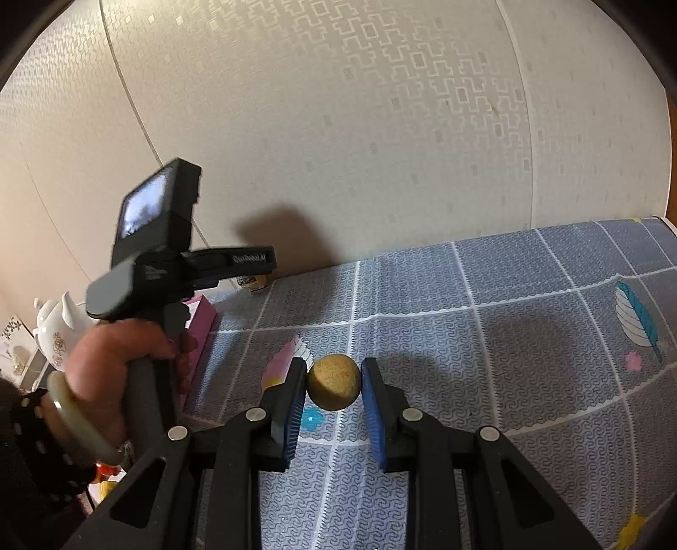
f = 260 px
1. Work out how far the spot at (500, 411) is from the camera's viewpoint.
approx. 124 mm
2. If I'm looking through this camera, how far away is the blue patterned tablecloth seen at (508, 339)?
approx. 156 mm
3. Who's farther from the camera here, the small round tan fruit seen at (334, 383) or the spot at (430, 176)?
the spot at (430, 176)
4. Is the gap between the camera and the spot at (478, 325) smaller than 90 mm?
no
5. Tell me the distance between the camera and the spot at (455, 171).
approx. 209 mm
6. Distance of the spot at (459, 350) from the lens?
approx. 166 mm
7. Estimate how far from the lens the spot at (265, 378) is.
approx. 209 mm
8. What is the distance between the small round tan fruit seen at (334, 383) and the spot at (459, 350), measured point to point?
approx. 106 mm
